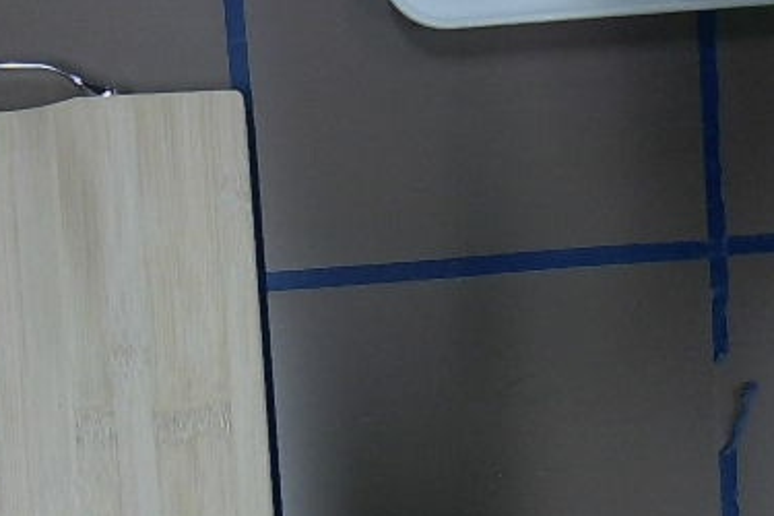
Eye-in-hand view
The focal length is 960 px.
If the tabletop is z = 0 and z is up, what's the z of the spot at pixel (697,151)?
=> around 0.0 centimeters
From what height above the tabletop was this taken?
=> around 48.8 centimeters
